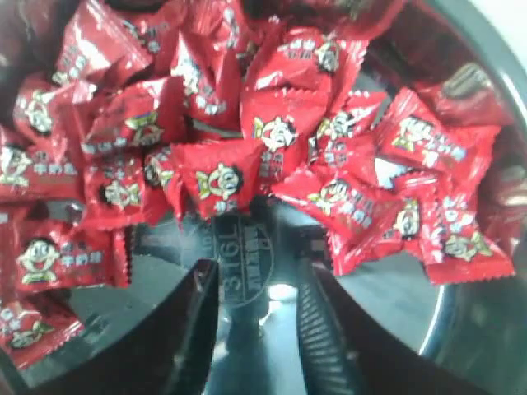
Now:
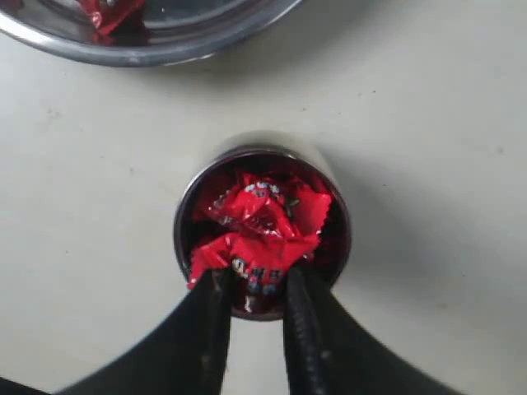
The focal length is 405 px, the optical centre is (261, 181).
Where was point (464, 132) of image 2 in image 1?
out of view
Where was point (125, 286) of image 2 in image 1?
out of view
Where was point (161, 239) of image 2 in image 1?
out of view
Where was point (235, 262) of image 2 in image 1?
moved
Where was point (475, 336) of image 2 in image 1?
out of view
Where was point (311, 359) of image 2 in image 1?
on the gripper
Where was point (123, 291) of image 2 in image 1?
out of view
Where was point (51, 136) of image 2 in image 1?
out of view
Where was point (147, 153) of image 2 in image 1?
out of view
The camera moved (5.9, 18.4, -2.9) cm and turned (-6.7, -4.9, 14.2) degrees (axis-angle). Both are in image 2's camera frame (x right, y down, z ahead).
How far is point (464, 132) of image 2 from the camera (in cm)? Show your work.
Match in image 1: out of view, so can't triangulate
Depth by eye ≈ 21.2 cm
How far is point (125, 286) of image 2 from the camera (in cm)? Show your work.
Match in image 1: out of view, so can't triangulate
Depth by eye ≈ 23.3 cm
